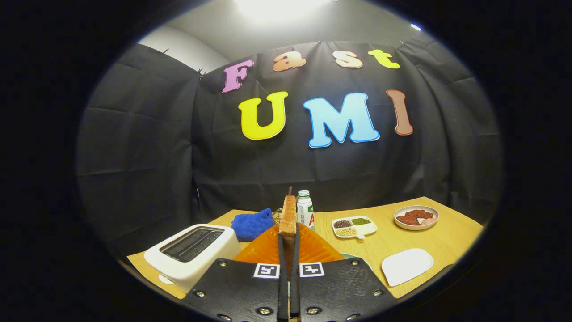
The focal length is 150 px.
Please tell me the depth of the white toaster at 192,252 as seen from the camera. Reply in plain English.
Roughly 163 millimetres.

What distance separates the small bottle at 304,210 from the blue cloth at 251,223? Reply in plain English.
220 millimetres

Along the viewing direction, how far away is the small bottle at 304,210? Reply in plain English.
Close to 456 millimetres.

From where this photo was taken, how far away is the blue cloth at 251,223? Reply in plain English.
That's 510 millimetres.

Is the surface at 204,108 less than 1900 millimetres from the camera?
yes

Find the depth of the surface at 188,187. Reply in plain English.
It's about 880 millimetres away.

